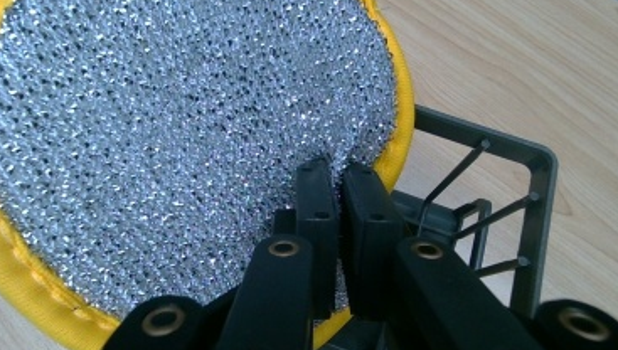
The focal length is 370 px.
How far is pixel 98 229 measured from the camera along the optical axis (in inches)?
3.65

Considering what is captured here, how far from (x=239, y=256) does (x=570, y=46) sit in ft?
0.932

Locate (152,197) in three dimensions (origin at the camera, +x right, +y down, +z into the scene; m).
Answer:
(-0.042, 0.006, 0.097)

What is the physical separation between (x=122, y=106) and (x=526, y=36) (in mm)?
277

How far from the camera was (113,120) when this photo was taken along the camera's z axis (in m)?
0.095

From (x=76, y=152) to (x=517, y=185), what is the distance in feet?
0.735

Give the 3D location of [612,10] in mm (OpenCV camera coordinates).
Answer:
(225, -122, 276)

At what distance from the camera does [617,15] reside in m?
0.274

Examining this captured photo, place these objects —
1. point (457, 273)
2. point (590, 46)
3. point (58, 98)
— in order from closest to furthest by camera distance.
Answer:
1. point (457, 273)
2. point (58, 98)
3. point (590, 46)

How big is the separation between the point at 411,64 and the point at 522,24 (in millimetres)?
95

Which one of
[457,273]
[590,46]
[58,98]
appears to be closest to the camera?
[457,273]

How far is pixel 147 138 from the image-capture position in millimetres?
97

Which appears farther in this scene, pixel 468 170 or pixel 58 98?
pixel 468 170

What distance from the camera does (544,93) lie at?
0.806 feet

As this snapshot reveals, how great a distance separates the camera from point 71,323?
8.8 centimetres

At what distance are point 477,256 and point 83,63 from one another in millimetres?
155

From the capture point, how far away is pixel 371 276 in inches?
3.01

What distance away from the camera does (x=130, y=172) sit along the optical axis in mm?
95

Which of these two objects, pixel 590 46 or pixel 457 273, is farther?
pixel 590 46

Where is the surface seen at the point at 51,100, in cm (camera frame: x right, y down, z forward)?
(-6.6, -1.9, 9.2)

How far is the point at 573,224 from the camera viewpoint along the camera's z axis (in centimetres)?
21.2

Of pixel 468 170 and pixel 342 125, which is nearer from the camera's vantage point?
pixel 342 125
